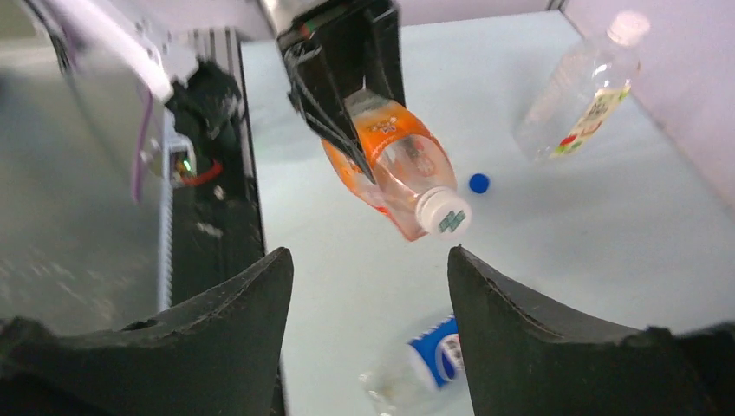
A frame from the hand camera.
> how far is the orange bottle from the camera along each axis (x right, y down, z forward)? give three numbers in inches.
(1.1, -0.3, 9.3)
